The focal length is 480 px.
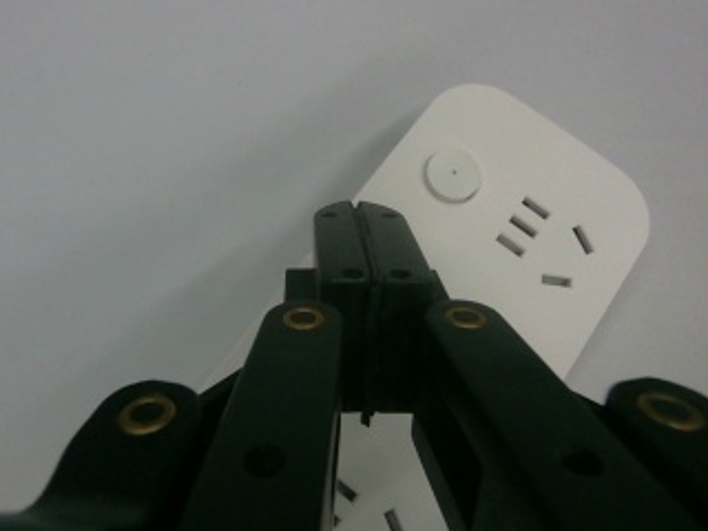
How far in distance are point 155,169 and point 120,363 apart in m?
0.063

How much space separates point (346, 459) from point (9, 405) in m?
0.099

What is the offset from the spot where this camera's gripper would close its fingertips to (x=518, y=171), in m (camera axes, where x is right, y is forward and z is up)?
(0.042, 0.021, 0.027)

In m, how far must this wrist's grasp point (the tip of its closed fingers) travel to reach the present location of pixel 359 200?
0.024

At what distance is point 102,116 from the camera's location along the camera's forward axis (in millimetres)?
156

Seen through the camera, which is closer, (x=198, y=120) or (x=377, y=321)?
(x=377, y=321)

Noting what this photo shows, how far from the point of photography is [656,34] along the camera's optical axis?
188 mm

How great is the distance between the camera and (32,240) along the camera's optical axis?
0.143m

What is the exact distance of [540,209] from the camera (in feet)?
0.428

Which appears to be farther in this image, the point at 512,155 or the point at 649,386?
the point at 512,155

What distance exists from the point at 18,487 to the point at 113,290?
5.9 cm

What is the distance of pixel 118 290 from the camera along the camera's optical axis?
0.142 meters

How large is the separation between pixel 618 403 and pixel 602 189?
86 millimetres

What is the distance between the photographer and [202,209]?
0.497 ft

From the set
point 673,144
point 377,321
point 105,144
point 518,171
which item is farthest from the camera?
point 673,144

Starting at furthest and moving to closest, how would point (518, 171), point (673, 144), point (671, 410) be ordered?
1. point (673, 144)
2. point (518, 171)
3. point (671, 410)

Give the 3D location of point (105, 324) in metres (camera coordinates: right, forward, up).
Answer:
(-0.075, 0.139, -0.018)

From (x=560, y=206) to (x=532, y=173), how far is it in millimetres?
12

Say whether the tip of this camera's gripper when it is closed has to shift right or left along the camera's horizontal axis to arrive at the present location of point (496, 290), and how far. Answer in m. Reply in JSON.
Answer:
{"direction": "right", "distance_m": 0.034}

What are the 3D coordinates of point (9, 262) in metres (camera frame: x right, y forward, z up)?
(-0.107, 0.141, 0.001)

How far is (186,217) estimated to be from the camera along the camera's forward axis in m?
0.150

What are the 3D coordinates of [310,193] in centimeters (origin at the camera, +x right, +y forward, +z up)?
(-1.4, 15.7, 2.4)

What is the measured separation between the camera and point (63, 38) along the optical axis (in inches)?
6.39

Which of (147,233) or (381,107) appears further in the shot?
(381,107)

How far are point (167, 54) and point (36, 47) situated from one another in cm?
4.6

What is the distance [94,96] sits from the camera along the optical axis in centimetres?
15.8

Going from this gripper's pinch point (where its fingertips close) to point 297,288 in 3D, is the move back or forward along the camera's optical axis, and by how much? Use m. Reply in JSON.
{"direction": "back", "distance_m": 0.021}
